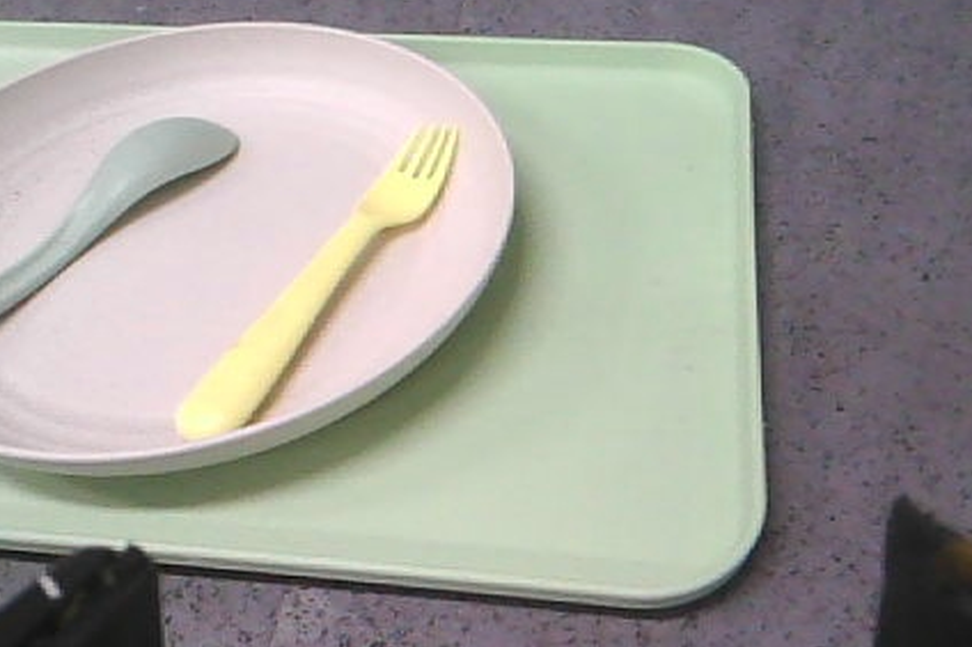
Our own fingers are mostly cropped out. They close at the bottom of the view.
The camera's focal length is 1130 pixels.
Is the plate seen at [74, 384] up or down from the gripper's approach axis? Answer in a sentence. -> In gripper coordinates, the vertical direction toward the plate seen at [74, 384] is down.
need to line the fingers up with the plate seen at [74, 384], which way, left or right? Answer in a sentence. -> With the gripper as reference, the plate seen at [74, 384] sits to the left.
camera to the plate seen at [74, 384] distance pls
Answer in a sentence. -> Along the camera's viewing axis, the plate seen at [74, 384] is 36.6 cm out.
